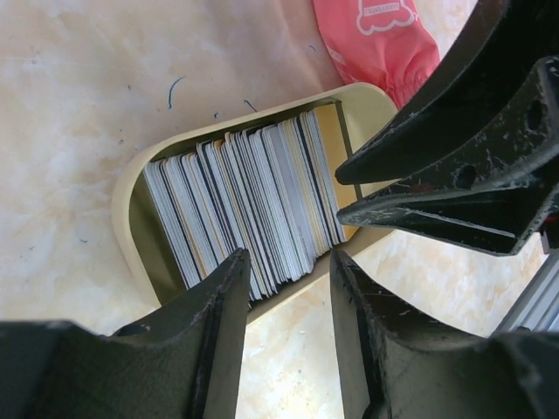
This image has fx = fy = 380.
Can you tell how far pixel (191, 44) is from the camera? Round it.
22 centimeters.
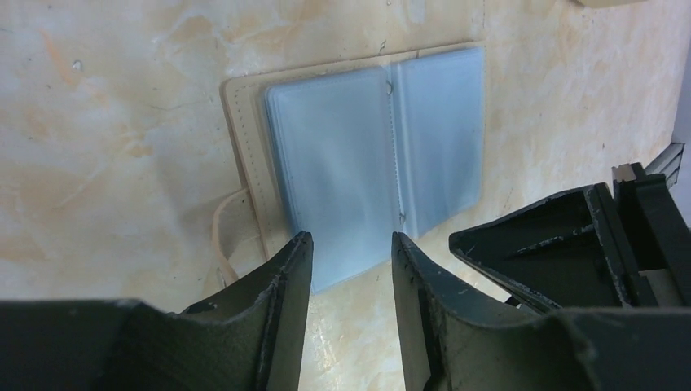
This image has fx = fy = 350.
Can you tell how far pixel (508, 231) is from the camera? Round it.
20 centimeters.
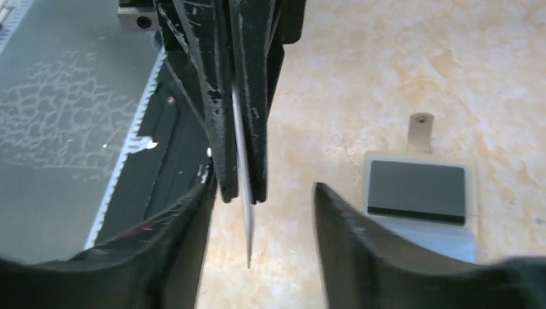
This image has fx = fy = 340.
Can you tell how far pixel (356, 22) is from the camera? Round it.
44 centimeters.
